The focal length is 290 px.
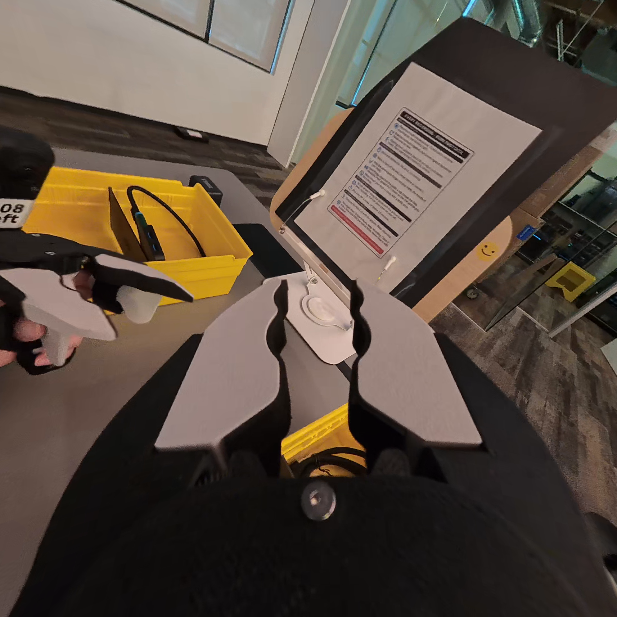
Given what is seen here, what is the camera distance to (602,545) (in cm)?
132.5

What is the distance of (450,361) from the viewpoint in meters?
0.082

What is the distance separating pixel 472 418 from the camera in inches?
2.64

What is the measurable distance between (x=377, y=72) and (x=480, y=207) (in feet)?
15.406

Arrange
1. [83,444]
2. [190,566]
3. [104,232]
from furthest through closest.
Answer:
[104,232], [83,444], [190,566]

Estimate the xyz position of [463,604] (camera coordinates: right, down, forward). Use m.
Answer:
(0.021, 0.040, 0.040)

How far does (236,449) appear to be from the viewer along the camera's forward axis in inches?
2.65

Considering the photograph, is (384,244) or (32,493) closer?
(32,493)

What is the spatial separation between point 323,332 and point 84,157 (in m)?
0.628

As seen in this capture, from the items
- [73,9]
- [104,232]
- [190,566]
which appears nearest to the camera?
[190,566]

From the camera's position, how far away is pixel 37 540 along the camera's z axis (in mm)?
256

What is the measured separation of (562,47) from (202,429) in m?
6.776

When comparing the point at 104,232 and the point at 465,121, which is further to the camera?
the point at 104,232

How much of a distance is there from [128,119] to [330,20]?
205.0 centimetres

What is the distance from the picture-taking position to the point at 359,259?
0.432m

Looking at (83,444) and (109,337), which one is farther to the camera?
(83,444)

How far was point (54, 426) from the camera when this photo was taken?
1.017 feet

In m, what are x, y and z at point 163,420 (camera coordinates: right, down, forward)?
(-0.033, 0.026, 0.071)

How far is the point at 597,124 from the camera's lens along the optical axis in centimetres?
33.3

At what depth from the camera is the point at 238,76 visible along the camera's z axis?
2.762 meters

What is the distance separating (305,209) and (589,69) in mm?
7032

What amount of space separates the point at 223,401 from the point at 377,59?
4.964 m

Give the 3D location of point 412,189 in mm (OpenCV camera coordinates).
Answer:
(148, -168, 394)
